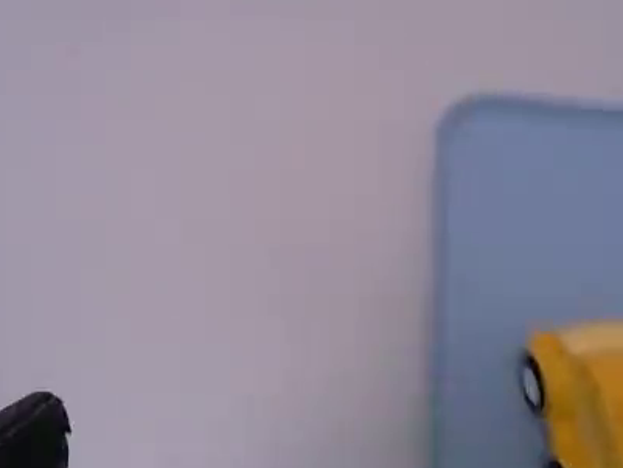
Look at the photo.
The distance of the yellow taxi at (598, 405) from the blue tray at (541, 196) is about 0.131 m.
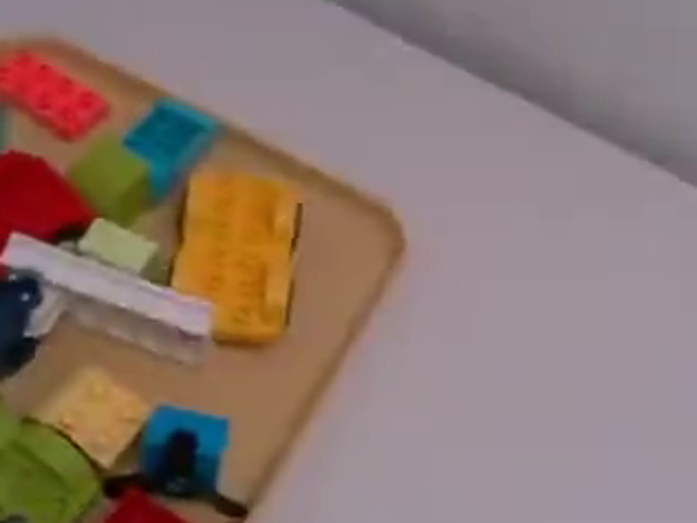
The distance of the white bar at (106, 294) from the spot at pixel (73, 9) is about 0.245 m.
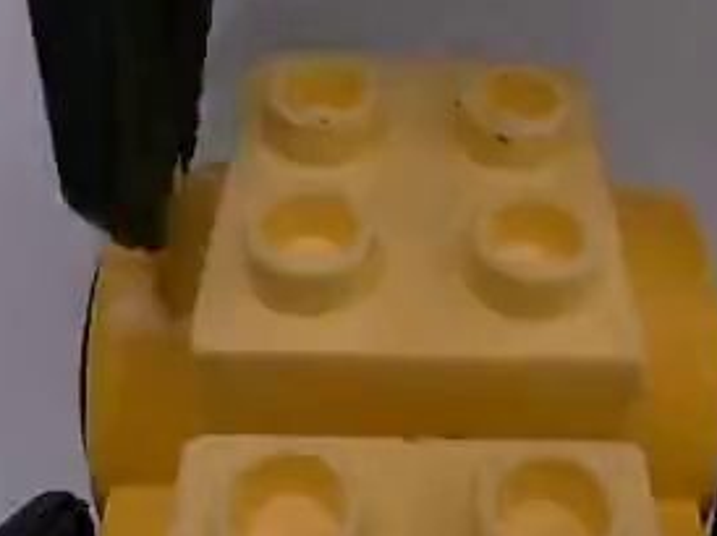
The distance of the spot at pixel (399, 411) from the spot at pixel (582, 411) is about 0.014 m.
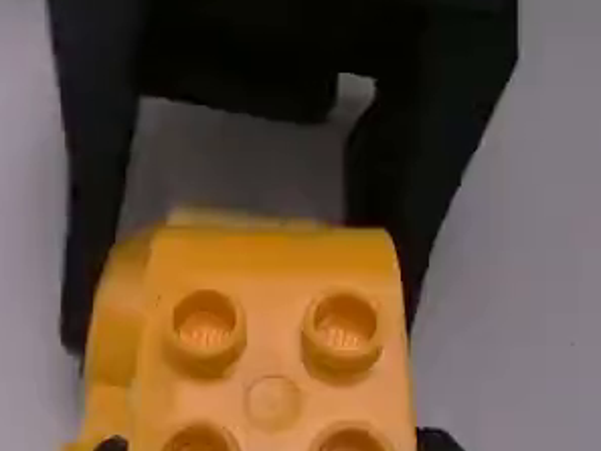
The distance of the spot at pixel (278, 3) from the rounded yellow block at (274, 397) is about 0.100 m.
